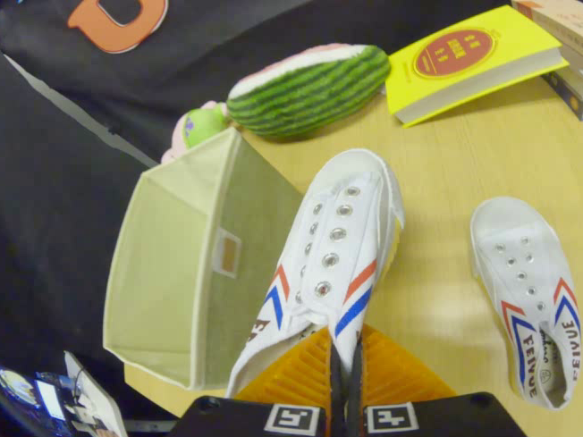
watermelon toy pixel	(x=309, y=89)
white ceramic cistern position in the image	not in frame
